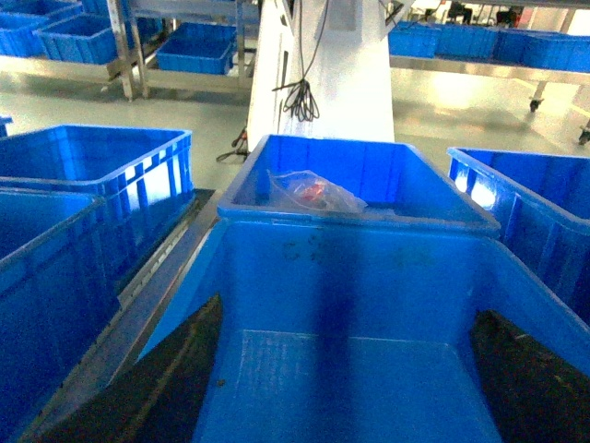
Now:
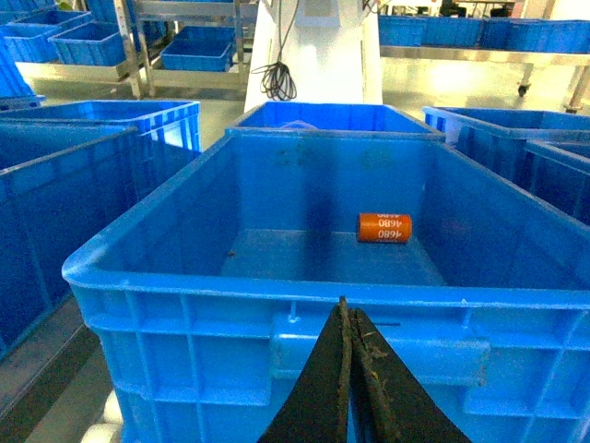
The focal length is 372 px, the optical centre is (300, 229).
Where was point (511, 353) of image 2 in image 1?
out of view
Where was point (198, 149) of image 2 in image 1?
[189, 188]
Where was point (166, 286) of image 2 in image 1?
out of view
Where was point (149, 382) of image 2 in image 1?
out of view
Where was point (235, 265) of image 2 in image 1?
[225, 401]
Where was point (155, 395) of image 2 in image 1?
out of view
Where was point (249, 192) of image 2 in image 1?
[246, 287]
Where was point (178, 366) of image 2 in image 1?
out of view
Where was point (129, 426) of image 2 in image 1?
out of view
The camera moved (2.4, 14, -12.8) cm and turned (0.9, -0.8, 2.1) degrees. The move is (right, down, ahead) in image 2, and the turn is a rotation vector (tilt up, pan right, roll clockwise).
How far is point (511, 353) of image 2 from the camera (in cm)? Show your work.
In image 1: out of view, so can't triangulate
Depth ~ 19.1 cm
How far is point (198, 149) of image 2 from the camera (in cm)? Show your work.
In image 1: (189, 188)
Lens distortion: small
With the camera's turn undone = (189, 188) rotated by (-0.9, 0.8, -2.1) degrees = (193, 198)
Disparity in y = 198 - 149 = 49 px
Pixels from centre = 198 - 229 = -31 px
Depth = (focal length * move down - pixels from centre * move ahead) / disparity = (372 * 14 - (-31) * (-12.8)) / 49 = (5208 - 396.8) / 49 = 4811.2 / 49 = 98.2 cm
